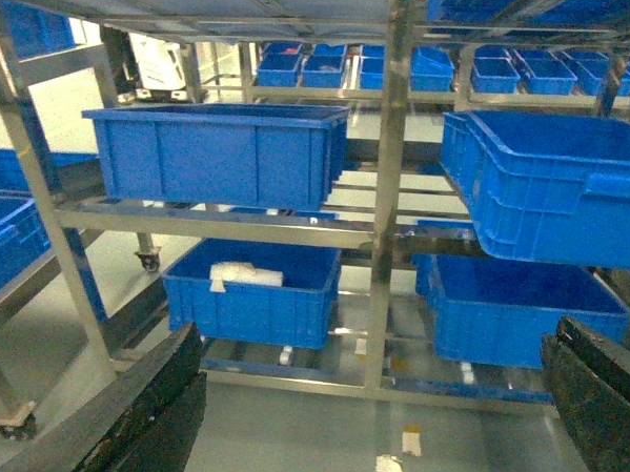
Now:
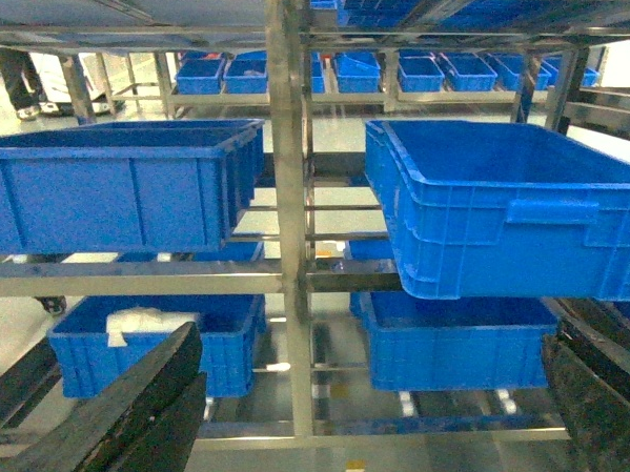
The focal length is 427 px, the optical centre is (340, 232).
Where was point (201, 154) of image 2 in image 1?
[313, 124]
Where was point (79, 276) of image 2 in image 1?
[206, 221]
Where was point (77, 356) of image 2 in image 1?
[183, 297]
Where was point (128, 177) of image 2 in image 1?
[252, 141]
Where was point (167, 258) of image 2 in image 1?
[275, 213]
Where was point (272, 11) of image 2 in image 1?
[394, 5]
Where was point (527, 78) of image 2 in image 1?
[611, 79]
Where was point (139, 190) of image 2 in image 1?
[259, 153]
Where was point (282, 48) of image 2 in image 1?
[400, 38]
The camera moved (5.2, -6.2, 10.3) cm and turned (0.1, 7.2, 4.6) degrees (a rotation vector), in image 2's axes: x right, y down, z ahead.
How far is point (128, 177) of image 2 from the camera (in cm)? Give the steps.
In image 1: (252, 141)
Lens distortion: small
With the camera's turn undone = (252, 141) rotated by (-0.1, -7.2, -4.6) degrees = (187, 148)
Parallax in x = 187 - 128 = 59 px
Pixels from centre = 187 - 340 = -153 px
Depth = (focal length * move right - pixels from centre * move ahead) / parallax = (427 * 5.2 - (-153) * 10.3) / 59 = (2220.4 - (-1575.9)) / 59 = 3796.3 / 59 = 64.3 cm
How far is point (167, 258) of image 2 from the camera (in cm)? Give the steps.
In image 1: (275, 213)
Lens distortion: small
With the camera's turn undone = (275, 213) rotated by (-0.1, -7.2, -4.6) degrees = (217, 221)
Parallax in x = 217 - 167 = 50 px
Pixels from centre = 217 - 340 = -123 px
Depth = (focal length * move right - pixels from centre * move ahead) / parallax = (427 * 5.2 - (-123) * 10.3) / 50 = (2220.4 - (-1266.9)) / 50 = 3487.3 / 50 = 69.7 cm
